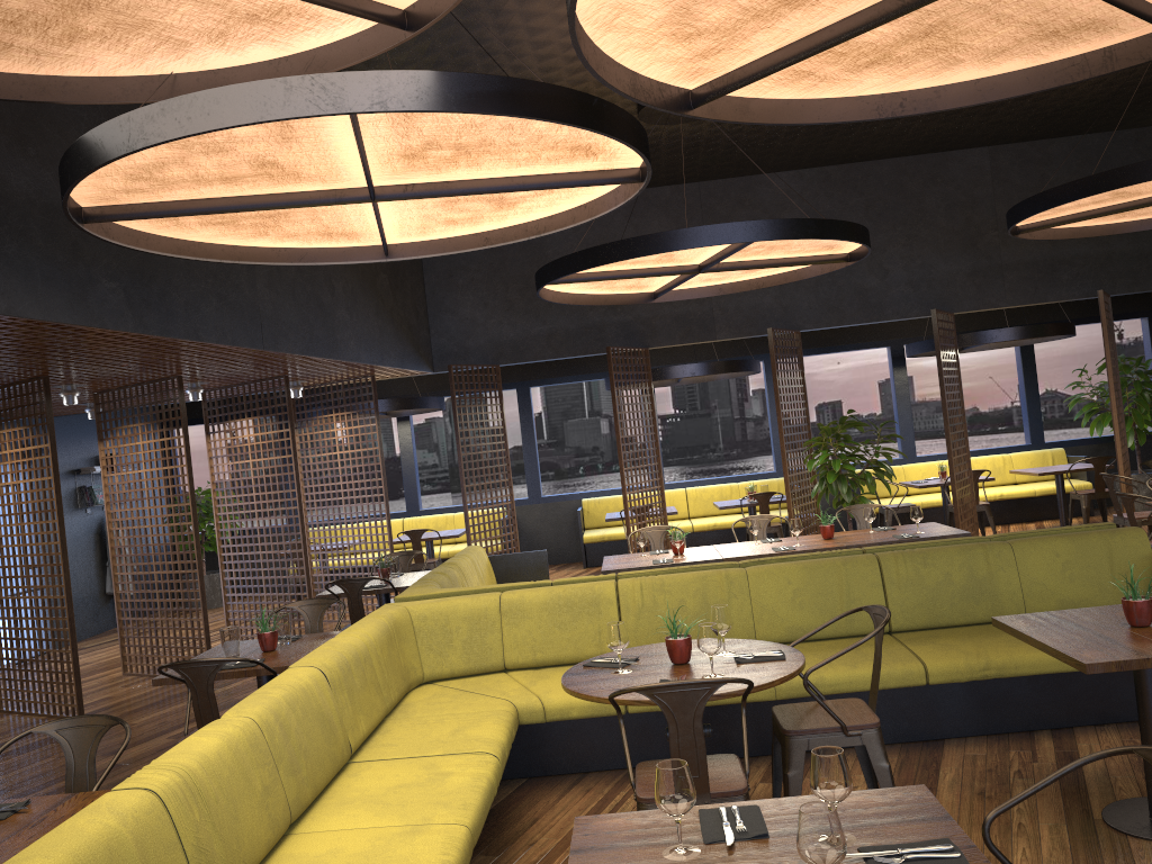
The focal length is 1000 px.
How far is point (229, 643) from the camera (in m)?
5.329
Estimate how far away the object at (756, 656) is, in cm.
414.0
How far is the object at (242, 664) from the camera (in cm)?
523.0
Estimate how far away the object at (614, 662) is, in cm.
432.5
